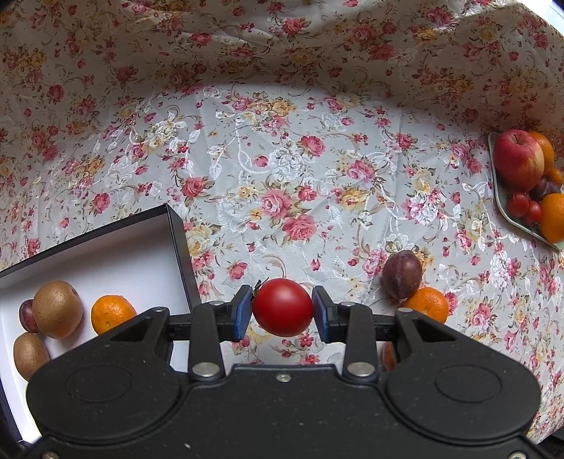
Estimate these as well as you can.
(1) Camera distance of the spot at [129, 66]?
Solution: About 9.6 in.
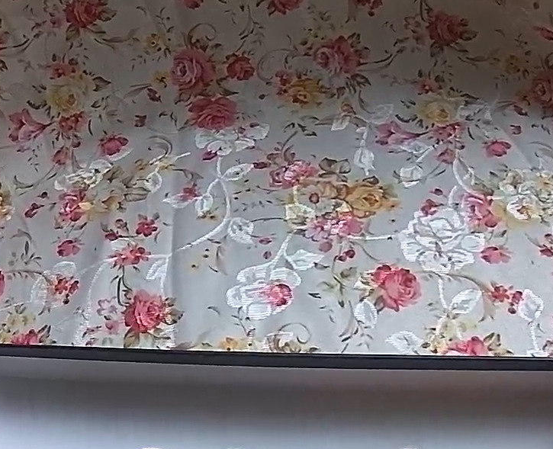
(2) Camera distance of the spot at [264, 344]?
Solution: About 10.0 in.
